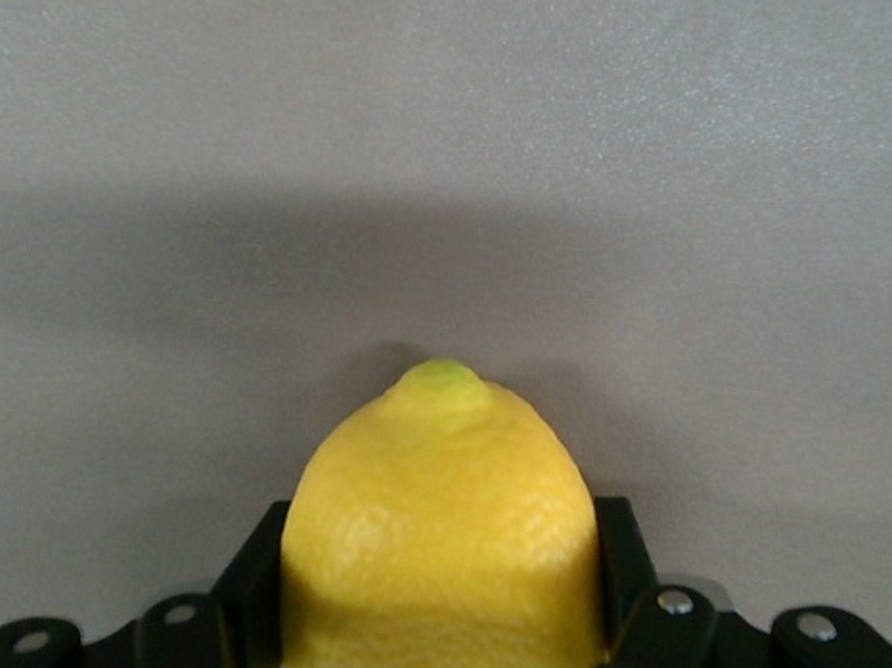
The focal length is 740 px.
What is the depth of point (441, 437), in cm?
12.9
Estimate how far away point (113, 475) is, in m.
0.17
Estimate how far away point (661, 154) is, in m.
0.16
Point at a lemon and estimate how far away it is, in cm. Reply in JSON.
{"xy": [441, 565], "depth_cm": 11.8}
